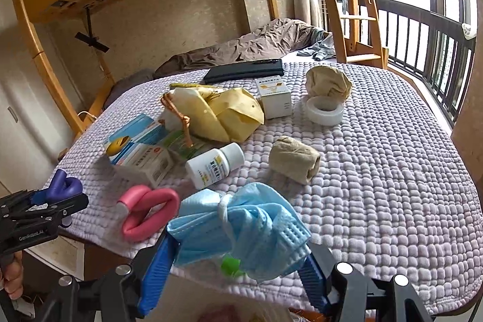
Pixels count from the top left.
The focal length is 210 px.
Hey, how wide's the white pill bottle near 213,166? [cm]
3.0 cm
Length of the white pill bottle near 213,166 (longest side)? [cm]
5.7 cm
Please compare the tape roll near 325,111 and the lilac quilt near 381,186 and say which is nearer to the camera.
the lilac quilt
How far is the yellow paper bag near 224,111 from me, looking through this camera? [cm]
21.2 cm
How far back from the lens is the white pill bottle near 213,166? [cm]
19.3 cm
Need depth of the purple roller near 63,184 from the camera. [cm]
19.6 cm
